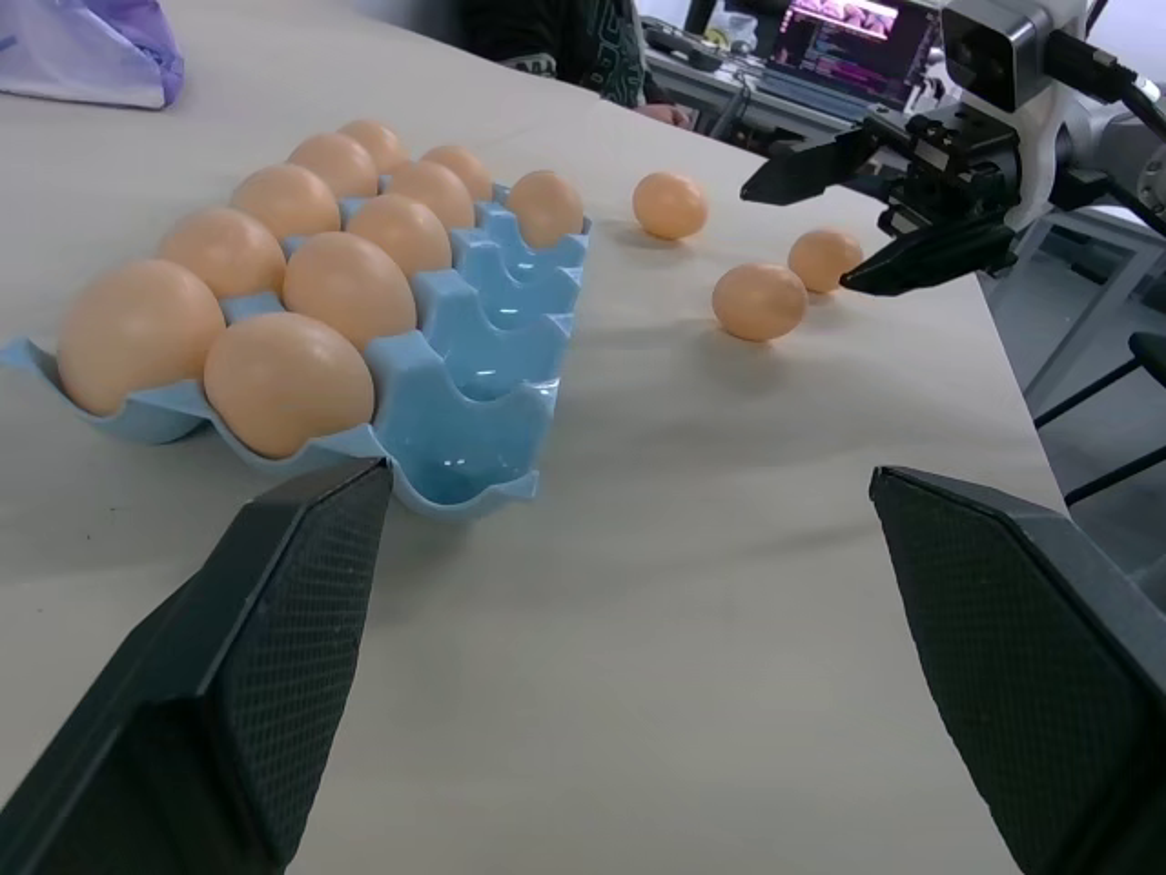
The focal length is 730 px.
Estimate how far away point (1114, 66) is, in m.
0.291
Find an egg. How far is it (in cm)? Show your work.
Location: (143, 323)
Edges: (110, 272), (156, 385)
Size in pixels = √((156 - 110)² + (385 - 272)²) = 122 px
Physical size ≈ 3.6 cm
Depth = focal length · physical size / size in pixels = 730 · 3.6 / 122 = 21.5 cm
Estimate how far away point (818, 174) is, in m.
0.394
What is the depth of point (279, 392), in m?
0.200
